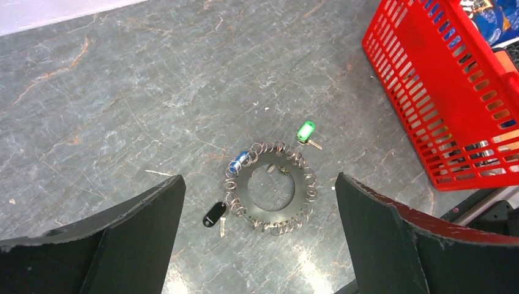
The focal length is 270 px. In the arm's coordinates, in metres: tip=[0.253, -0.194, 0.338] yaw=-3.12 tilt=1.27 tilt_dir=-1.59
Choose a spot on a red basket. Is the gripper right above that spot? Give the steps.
Red basket: pixel (451, 87)
Going straight down, the gripper lands at: (234, 230)
Error right in the picture ≈ 0.334 m
Error up in the picture ≈ 0.212 m
Picture right, in the arm's axes = (cos(yaw), sin(yaw)) = (cos(-3.12), sin(-3.12)) = (-1.000, -0.022)
Picture up, in the arm's axes = (-sin(yaw), cos(yaw)) = (0.022, -1.000)
Move = error right × picture right + error up × picture up = 0.334 × (-1.000, -0.022) + 0.212 × (0.022, -1.000) = (-0.329, -0.219) m
Goal = tip + move = (0.253, -0.194) + (-0.329, -0.219) = (-0.076, -0.413) m
Length of the move = √((-0.329)² + (-0.219)²) = 0.395 m
Lined up (within 0.02 m)? 0.395 ≥ 0.02, so no
